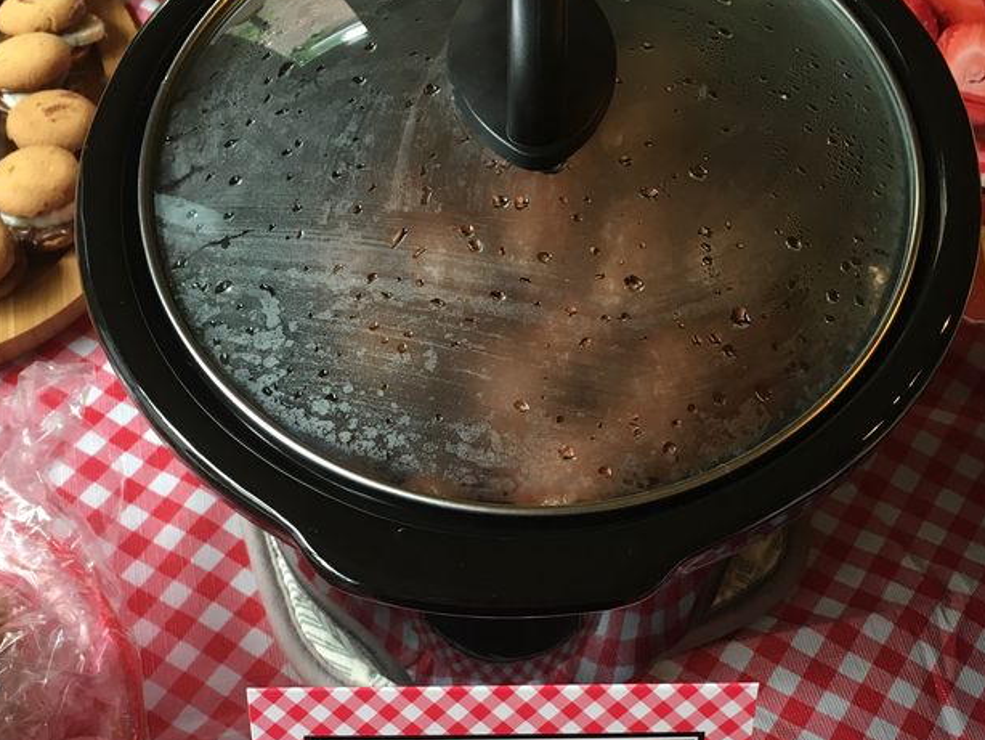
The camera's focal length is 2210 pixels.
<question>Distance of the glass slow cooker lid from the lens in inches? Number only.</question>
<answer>22.9</answer>
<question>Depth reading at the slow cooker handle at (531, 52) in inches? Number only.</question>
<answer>21.6</answer>
